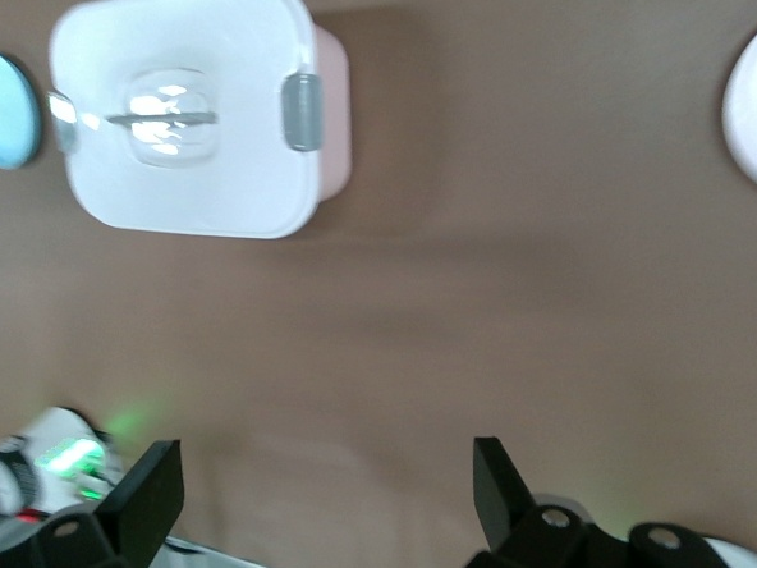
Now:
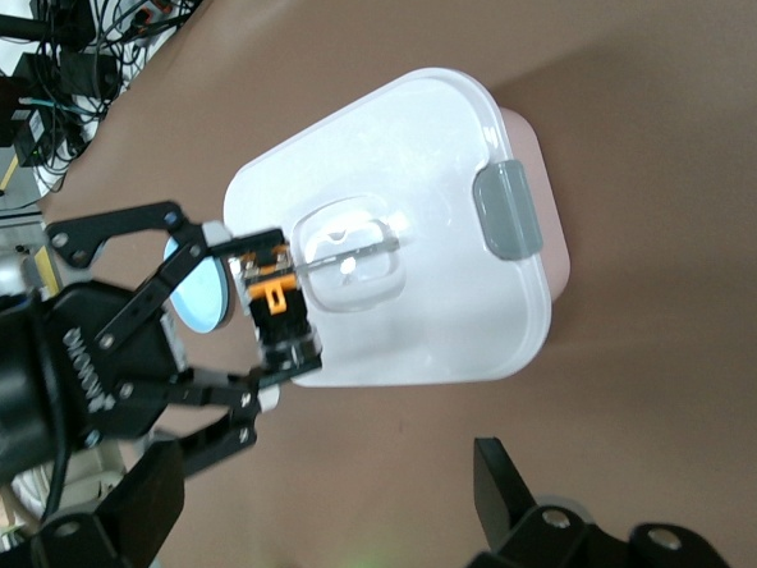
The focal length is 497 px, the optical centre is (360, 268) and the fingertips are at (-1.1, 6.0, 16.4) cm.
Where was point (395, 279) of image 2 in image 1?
[208, 148]
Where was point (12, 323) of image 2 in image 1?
out of view
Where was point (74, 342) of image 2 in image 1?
out of view
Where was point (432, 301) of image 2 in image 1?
[233, 171]
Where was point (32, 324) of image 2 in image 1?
out of view
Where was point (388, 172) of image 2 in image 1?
[218, 55]
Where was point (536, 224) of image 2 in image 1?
[322, 128]
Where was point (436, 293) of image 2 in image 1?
[237, 165]
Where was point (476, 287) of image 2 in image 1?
[267, 165]
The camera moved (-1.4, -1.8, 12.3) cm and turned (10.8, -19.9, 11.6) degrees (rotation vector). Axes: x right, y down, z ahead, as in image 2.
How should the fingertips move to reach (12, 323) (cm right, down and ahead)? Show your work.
Same point in image 1: out of view, so can't triangulate
Depth by eye ≈ 22.0 cm
Right of the camera ≈ -15.7 cm
Down from the camera ≈ 2.5 cm
Offset = (right, down, depth) - fingertips = (-15.7, 2.5, 22.0) - (-1.1, 6.0, 16.4) = (-14.6, -3.5, 5.6) cm
Between the fingers? no
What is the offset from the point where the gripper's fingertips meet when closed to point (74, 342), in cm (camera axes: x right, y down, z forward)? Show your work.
Same point in image 1: out of view, so can't triangulate
Depth by eye ≈ 22.7 cm
Right of the camera = (x - centre x) × depth / focal length = (74 - 360) × 22.7 / 497 = -13.1 cm
Down from the camera = (y - centre y) × depth / focal length = (342 - 268) × 22.7 / 497 = 3.4 cm
Offset = (right, down, depth) - fingertips = (-13.1, 3.4, 22.7) - (-1.1, 6.0, 16.4) = (-12.0, -2.6, 6.3) cm
Between the fingers? no
